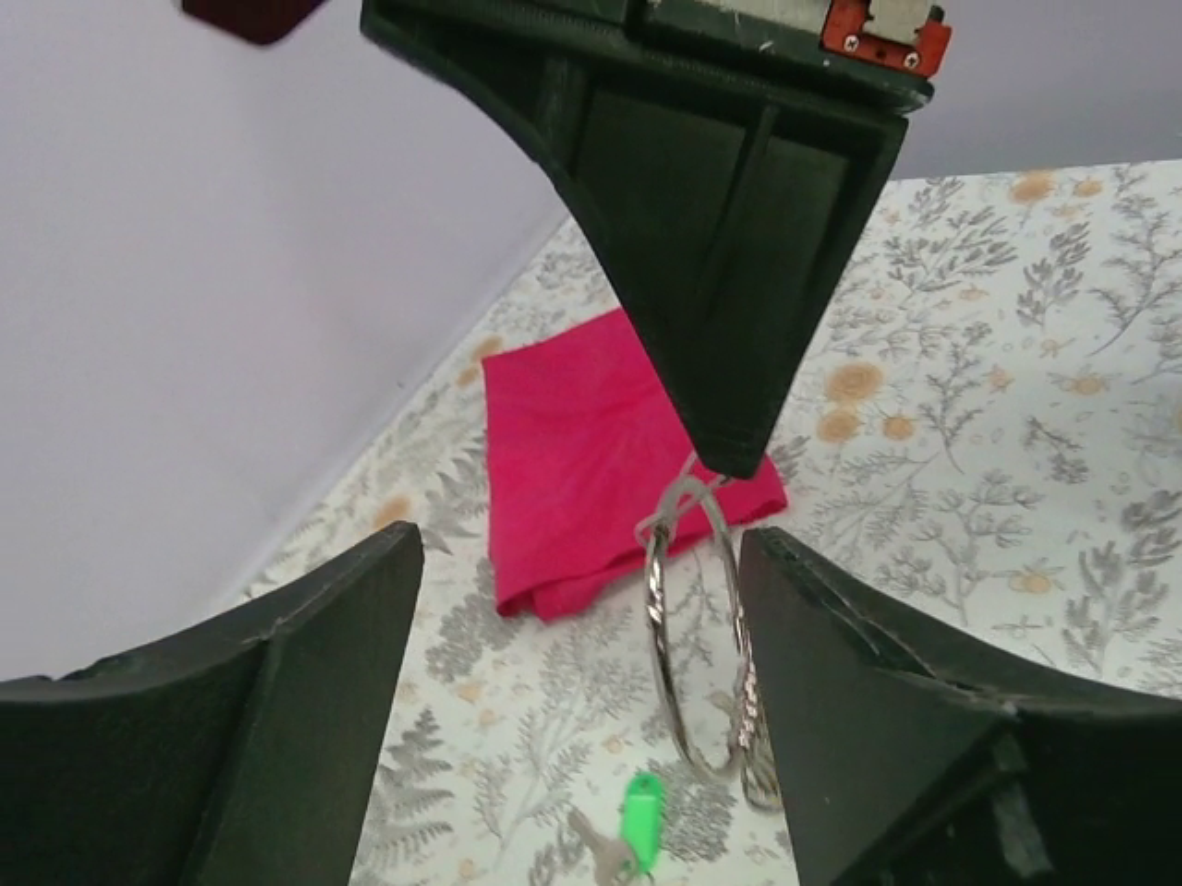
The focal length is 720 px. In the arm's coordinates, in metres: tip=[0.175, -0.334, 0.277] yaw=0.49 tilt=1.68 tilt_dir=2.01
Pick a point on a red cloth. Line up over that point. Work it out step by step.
Red cloth: at (588, 443)
Going straight down, the gripper lands: below the picture
Error right in the picture ≈ -0.110 m
Error up in the picture ≈ 0.316 m
Picture right, in the arm's axes = (cos(yaw), sin(yaw)) = (cos(0.49), sin(0.49)) = (0.882, 0.471)
Picture up, in the arm's axes = (-sin(yaw), cos(yaw)) = (-0.471, 0.882)
Move = error right × picture right + error up × picture up = -0.110 × (0.882, 0.471) + 0.316 × (-0.471, 0.882) = (-0.246, 0.227) m
Target = tip + move = (0.175, -0.334) + (-0.246, 0.227) = (-0.071, -0.107) m
Length of the move = √((-0.246)² + 0.227²) = 0.335 m
Lined up before the move (within 0.02 m)? 0.335 ≥ 0.02, so no
